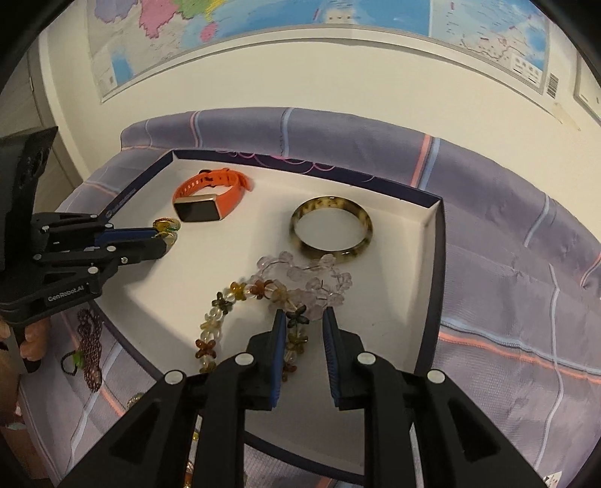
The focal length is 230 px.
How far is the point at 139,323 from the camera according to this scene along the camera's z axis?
0.437 feet

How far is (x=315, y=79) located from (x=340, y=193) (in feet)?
0.506

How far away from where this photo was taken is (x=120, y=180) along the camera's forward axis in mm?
256

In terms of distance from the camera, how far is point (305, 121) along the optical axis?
23.5 cm

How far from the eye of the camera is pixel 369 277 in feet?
0.484

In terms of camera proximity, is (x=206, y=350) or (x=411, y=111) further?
(x=411, y=111)

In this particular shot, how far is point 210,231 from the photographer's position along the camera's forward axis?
0.179m

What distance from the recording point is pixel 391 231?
0.169 meters

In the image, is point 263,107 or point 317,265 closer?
point 317,265

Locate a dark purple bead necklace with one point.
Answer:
[90, 338]

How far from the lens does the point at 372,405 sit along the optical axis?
0.184ft

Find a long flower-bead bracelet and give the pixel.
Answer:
[259,288]

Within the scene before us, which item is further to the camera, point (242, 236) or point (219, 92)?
point (219, 92)

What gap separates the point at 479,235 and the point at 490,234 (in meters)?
0.015

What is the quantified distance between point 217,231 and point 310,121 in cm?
16.7

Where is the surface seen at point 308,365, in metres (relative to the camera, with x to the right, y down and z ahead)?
(0.004, 0.058, 0.117)

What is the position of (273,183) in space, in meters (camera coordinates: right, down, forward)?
(-0.026, -0.071, 0.203)

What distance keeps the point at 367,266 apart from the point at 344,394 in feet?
0.332

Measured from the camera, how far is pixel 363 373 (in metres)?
0.072
